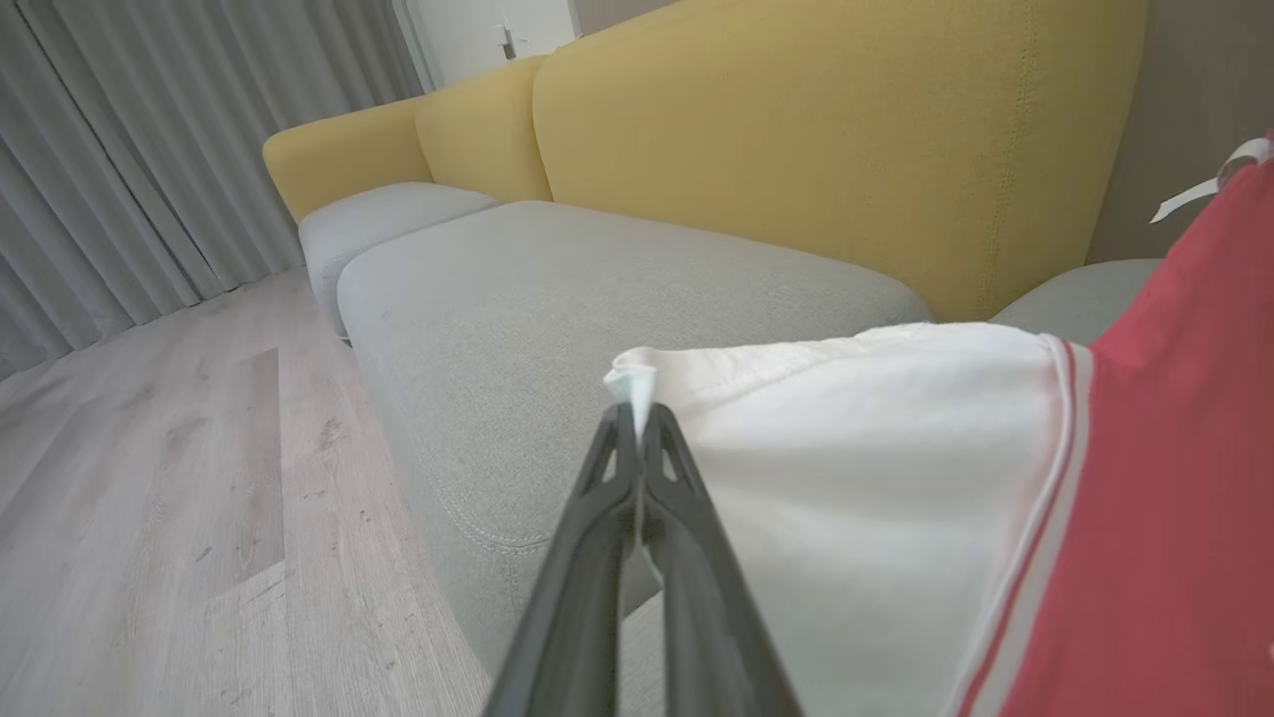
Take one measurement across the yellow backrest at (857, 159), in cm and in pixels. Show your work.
True size ~ 110.2 cm
Edges: (542, 159), (1112, 159)
Apparent size = 1112 - 542 = 570 px
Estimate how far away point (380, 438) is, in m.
1.076
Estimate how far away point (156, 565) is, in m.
0.874
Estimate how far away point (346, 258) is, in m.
1.234
